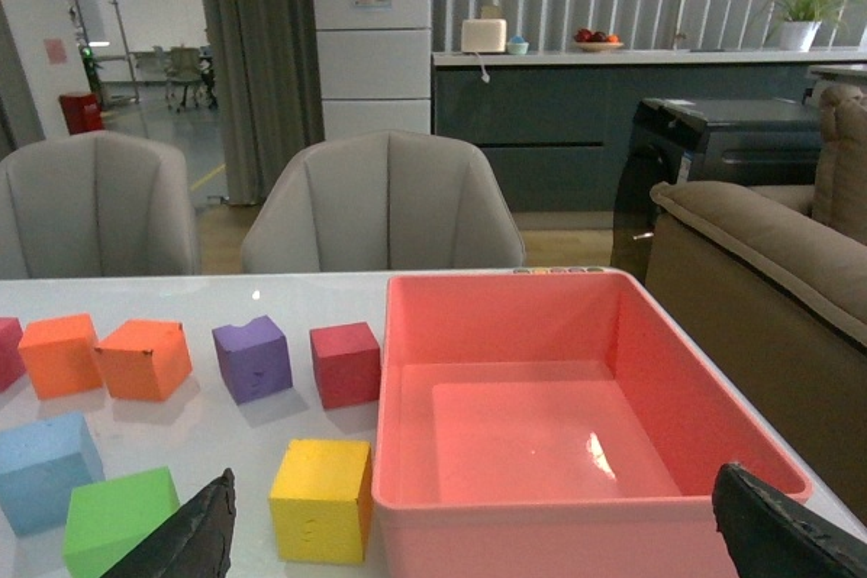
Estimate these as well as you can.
Query: Lining up with the yellow cube near (321, 503) — what's the left/right and up/down move for the gripper in cm?
Result: 6.2 to the left, 20.2 down
Query: what is distance of the blue block near (47, 457) to the camera
I need it in cm. Number only.
Result: 41.8
Query: How far do I shift left or right to line up with the blue block near (47, 457) in cm?
Result: 26.9 to the left
Query: How far ahead of your fingertips is the yellow cube near (321, 503), counting only the way the gripper faces in cm? Number only.
Result: 20.1
